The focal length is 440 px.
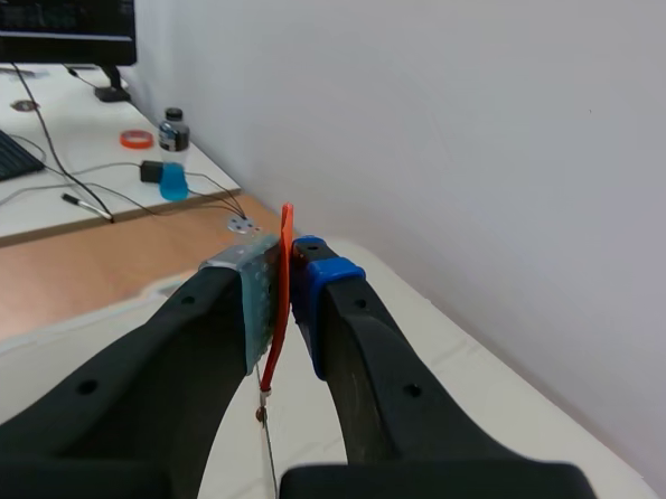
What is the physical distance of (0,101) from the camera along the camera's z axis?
1271mm

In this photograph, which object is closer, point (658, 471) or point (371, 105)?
point (658, 471)

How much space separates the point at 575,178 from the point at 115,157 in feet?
3.554

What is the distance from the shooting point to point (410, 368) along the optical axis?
0.071m

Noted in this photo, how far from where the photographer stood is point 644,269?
21.22 inches

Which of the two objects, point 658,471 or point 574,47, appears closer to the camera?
point 574,47

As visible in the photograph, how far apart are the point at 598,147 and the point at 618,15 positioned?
0.147 meters

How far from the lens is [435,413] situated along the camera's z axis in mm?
62

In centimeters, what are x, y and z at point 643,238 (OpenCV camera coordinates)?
(37.9, -1.3, 53.1)

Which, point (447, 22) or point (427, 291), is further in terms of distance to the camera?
point (427, 291)

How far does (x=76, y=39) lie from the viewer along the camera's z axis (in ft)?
3.819

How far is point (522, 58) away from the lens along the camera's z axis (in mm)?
570

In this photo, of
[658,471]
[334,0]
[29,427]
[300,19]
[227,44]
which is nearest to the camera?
[29,427]

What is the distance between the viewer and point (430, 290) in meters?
0.804

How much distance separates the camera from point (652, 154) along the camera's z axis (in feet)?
1.639

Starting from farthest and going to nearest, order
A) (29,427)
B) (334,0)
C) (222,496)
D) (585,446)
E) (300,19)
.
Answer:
1. (300,19)
2. (334,0)
3. (585,446)
4. (222,496)
5. (29,427)

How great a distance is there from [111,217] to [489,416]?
859mm

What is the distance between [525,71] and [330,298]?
0.595 m

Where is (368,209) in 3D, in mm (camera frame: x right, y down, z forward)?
(70, -78, 858)

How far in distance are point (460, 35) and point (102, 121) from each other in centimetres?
111.8

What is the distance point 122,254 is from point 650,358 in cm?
91.1

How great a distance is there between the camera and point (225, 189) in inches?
44.80

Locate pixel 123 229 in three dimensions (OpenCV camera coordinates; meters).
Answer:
(-0.458, -0.043, 0.951)
